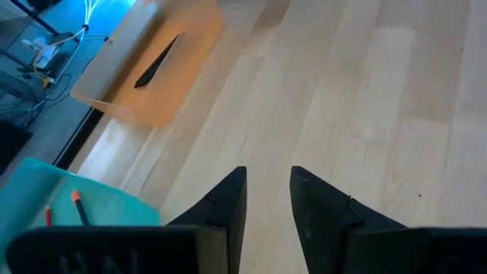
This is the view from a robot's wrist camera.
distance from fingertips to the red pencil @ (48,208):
44.3cm
